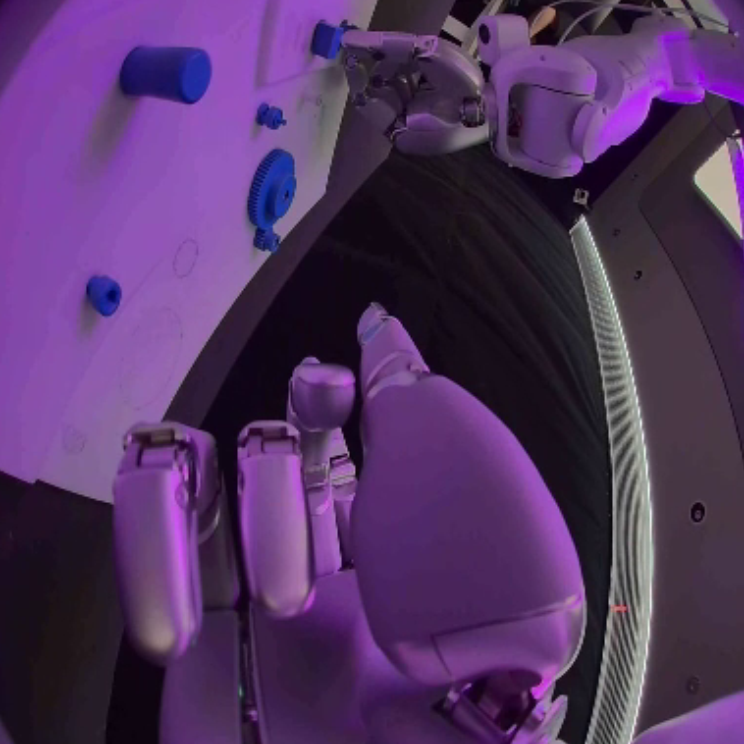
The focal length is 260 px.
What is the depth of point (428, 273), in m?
0.864
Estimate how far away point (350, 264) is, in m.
0.699
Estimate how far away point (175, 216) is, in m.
0.110
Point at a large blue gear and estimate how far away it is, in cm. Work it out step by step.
Position in the image: (273, 181)
Edge pixels: (263, 229), (283, 149)
Size in pixels = sqrt((283 - 263)^2 + (229 - 149)^2) = 82 px
True size ≈ 5.9 cm
Depth = focal length * true size / size in pixels = 260 * 5.9 / 82 = 18.7 cm
